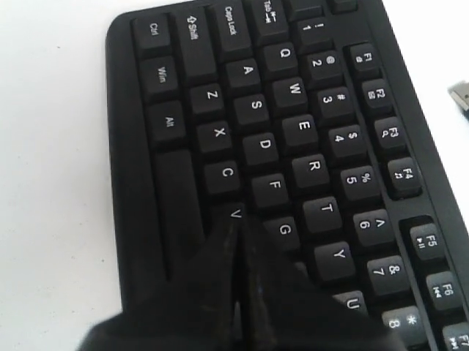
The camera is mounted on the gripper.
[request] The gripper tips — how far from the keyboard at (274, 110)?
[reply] About 2.9in.
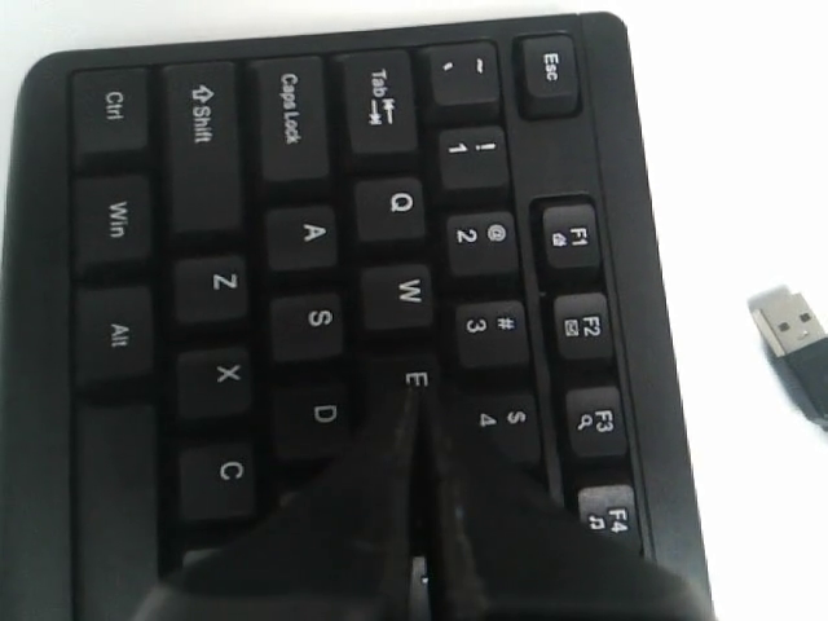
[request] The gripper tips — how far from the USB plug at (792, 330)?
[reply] About 3.9in.
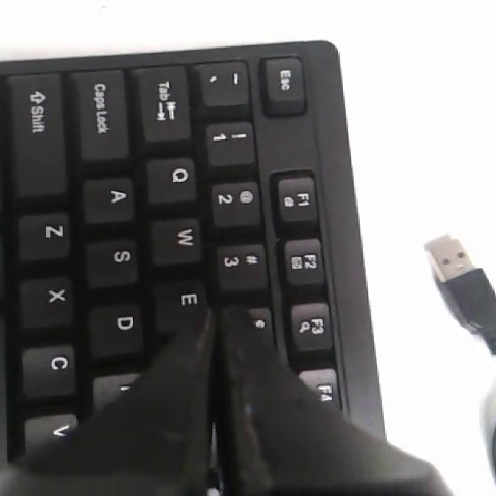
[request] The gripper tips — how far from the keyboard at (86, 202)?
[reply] About 2.5in.
